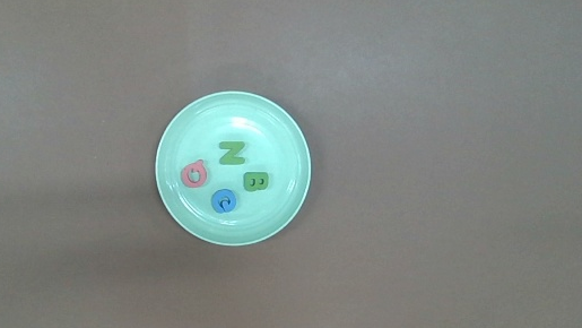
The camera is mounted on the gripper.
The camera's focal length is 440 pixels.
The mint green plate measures 0.197 m across.
